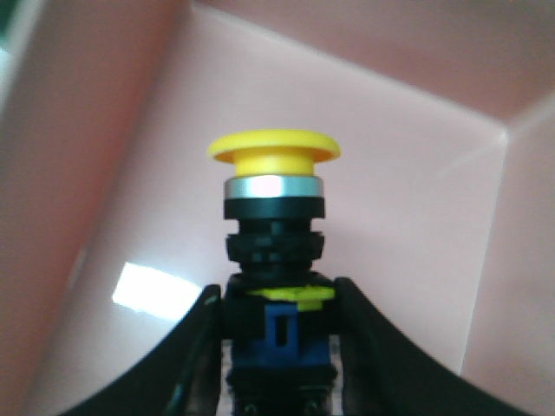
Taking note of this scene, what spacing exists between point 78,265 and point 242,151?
133mm

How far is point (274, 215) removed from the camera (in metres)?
0.103

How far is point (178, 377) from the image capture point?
7.1cm

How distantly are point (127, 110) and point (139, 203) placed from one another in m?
0.057

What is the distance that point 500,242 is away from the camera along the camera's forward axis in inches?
10.71

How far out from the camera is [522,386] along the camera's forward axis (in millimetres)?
214

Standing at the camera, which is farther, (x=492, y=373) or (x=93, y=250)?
(x=492, y=373)

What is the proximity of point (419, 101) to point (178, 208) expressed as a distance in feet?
0.530

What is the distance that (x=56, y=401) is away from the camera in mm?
220

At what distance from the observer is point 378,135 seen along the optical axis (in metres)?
0.280

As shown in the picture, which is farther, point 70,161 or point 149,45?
point 149,45

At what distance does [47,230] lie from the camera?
170mm

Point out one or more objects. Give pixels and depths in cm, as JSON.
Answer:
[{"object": "button", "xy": [275, 251], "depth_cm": 10.3}]

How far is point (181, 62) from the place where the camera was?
244 mm

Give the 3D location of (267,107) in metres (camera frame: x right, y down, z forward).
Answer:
(-0.005, -0.057, 0.272)

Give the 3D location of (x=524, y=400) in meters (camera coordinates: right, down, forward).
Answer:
(0.122, 0.099, 0.209)

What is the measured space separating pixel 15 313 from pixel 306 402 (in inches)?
5.72

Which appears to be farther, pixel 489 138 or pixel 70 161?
pixel 489 138
